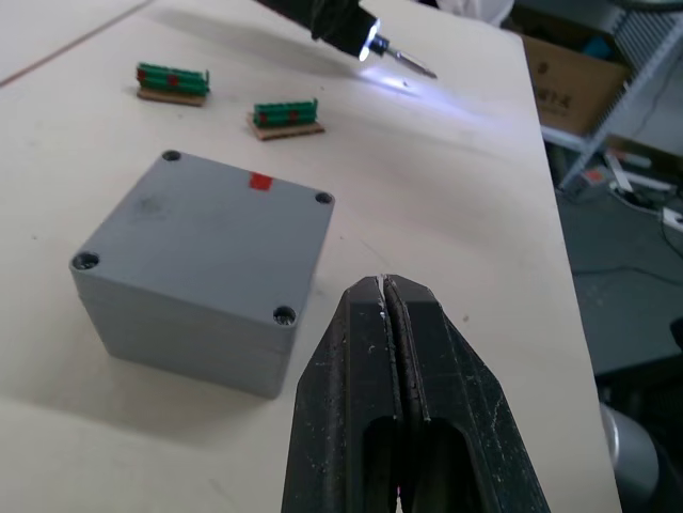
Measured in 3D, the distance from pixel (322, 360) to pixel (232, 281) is 7.9 cm.
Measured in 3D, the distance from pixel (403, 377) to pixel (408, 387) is 0.2 cm.
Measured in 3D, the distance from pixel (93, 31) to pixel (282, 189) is 28.0 cm.
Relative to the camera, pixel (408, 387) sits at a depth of 6.3 cm.
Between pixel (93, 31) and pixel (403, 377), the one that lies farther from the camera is pixel (93, 31).
